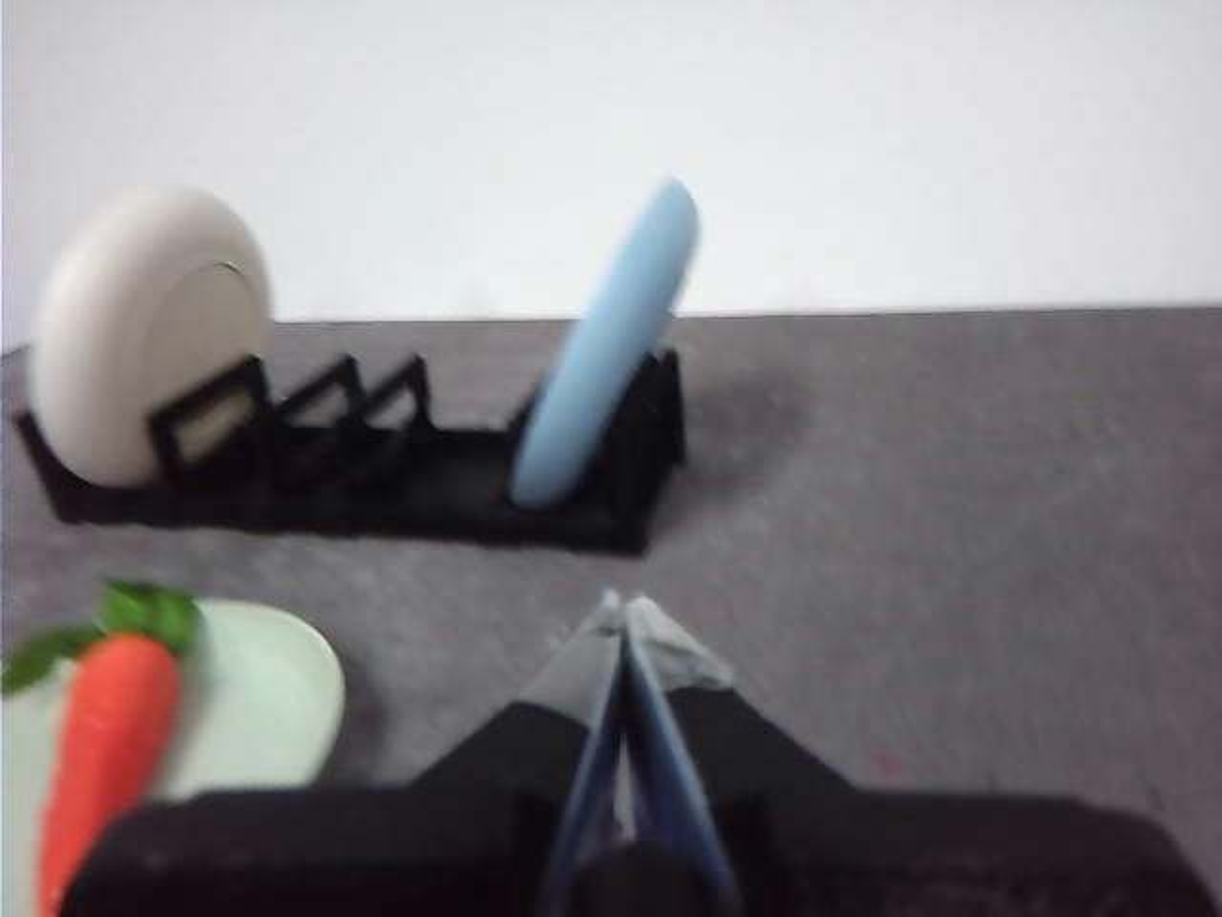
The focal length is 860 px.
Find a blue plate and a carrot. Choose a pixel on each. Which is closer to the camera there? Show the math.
Blue plate: at (608, 344), depth ~ 39.5 cm
Carrot: at (104, 757), depth ~ 32.7 cm
Compare the depths: 32.7 < 39.5
Answer: carrot
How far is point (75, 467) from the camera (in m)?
0.515
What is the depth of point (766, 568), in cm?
44.4
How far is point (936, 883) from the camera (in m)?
0.054
